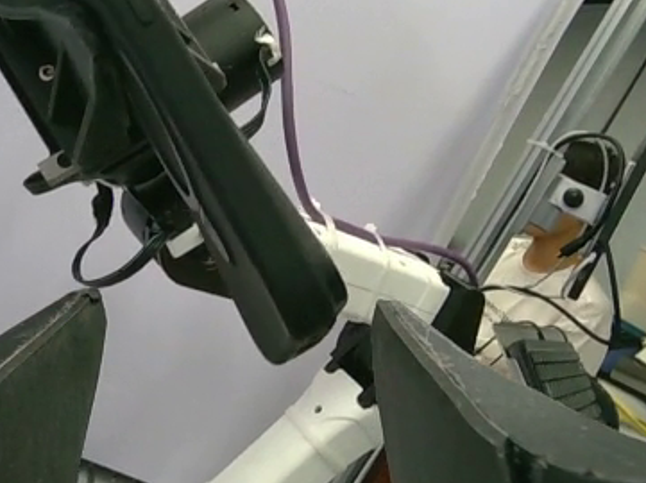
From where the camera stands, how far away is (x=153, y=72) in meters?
0.16

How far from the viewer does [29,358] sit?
0.335 ft

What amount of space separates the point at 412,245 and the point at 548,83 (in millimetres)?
530

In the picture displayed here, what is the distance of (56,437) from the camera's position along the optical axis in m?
0.12

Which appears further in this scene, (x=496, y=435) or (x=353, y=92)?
(x=353, y=92)

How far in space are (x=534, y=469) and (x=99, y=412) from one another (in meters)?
0.82

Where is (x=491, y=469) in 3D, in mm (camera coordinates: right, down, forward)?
(17, 23, 73)

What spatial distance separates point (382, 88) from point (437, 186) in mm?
150

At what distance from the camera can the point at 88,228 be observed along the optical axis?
2.518 feet

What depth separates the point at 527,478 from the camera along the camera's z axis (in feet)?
0.21

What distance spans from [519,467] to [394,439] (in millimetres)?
58

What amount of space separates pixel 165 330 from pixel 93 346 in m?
0.69

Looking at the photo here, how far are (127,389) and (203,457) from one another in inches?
5.35

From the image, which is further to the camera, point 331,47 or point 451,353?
point 331,47

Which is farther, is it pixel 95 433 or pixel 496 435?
pixel 95 433

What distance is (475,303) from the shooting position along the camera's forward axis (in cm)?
53.0

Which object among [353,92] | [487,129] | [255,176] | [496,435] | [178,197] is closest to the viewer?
[496,435]

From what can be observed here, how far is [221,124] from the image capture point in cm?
16.1

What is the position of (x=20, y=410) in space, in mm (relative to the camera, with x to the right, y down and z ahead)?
(-43, 24, 98)

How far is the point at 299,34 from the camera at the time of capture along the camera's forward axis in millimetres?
806

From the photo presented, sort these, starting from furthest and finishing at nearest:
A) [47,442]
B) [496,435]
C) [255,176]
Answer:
[255,176] → [47,442] → [496,435]

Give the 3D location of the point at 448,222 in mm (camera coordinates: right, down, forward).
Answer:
(161, -25, 936)

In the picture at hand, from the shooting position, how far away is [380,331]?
0.14 meters
